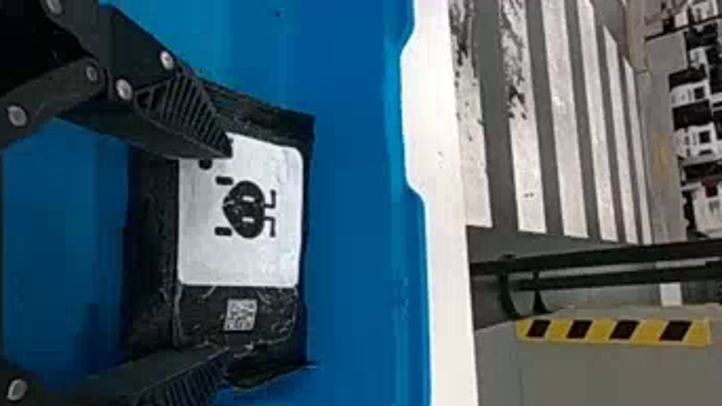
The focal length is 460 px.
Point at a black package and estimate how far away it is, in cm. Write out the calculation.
Position in the image: (217, 209)
Opposite edges: (127, 231), (306, 236)
Span in the image = √((306 - 127)² + (236 - 231)²) = 179 px
Actual span ≈ 7.3 cm
Depth = focal length × actual span / span in the image = 460 × 7.3 / 179 = 18.8 cm
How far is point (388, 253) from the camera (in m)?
0.214
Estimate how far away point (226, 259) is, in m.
0.181
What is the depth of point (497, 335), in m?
1.980
